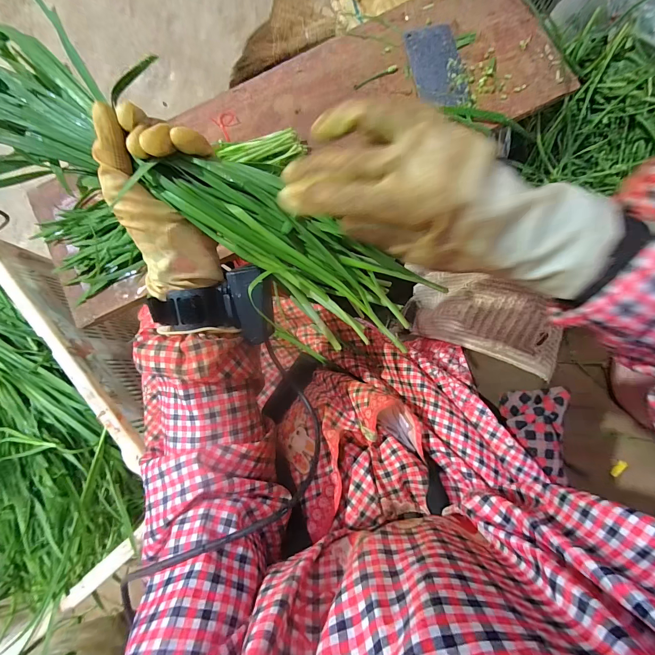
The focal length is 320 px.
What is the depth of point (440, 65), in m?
0.532
